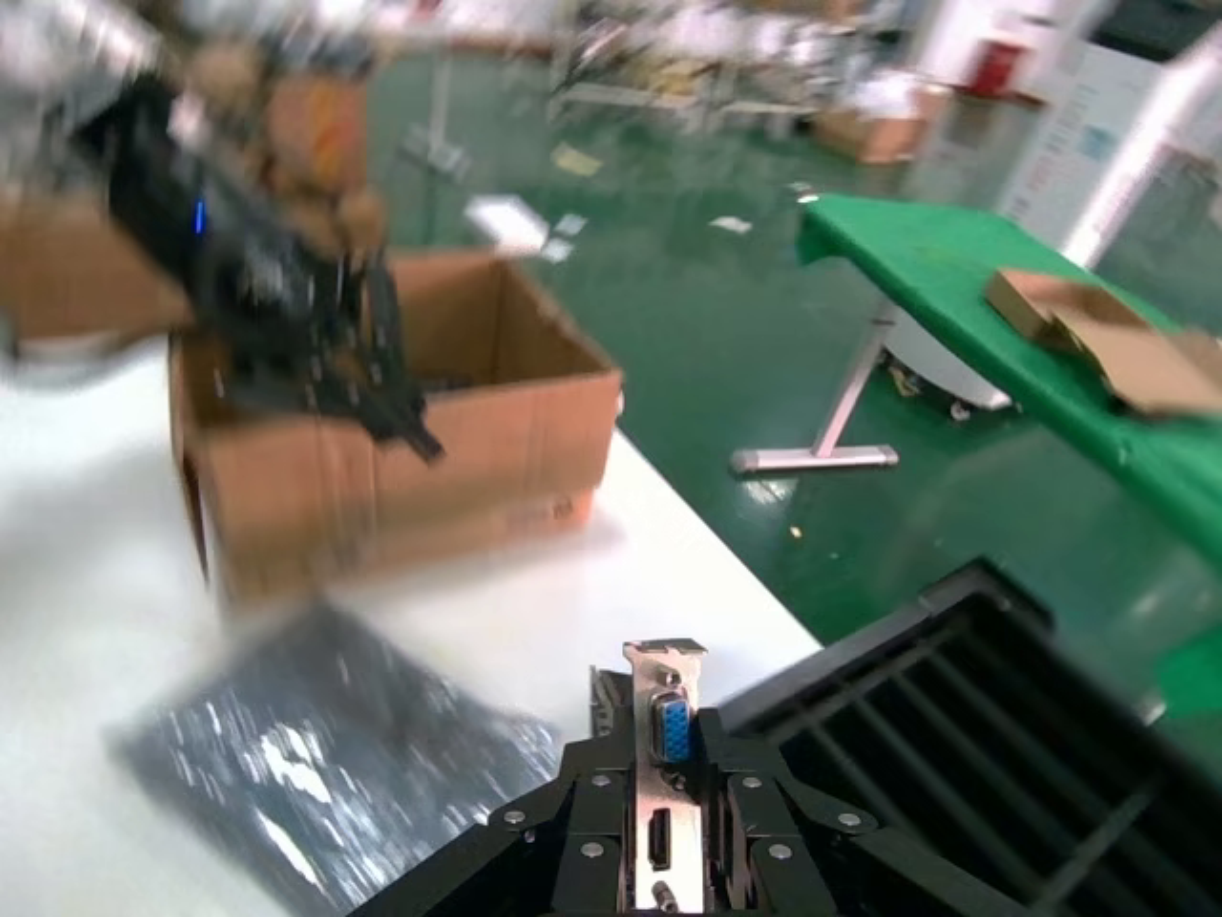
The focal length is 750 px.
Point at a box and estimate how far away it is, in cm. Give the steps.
Position in the image: (308, 505)
Endpoints: (179, 465), (610, 361)
Size in the image = √((610 − 179)² + (465 − 361)²) = 443 px
Actual size ≈ 32.3 cm
Distance = focal length × actual size / size in the image = 750 × 32.3 / 443 = 54.7 cm
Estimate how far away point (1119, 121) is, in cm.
195.0
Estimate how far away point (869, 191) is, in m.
4.232
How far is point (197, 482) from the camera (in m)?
0.493
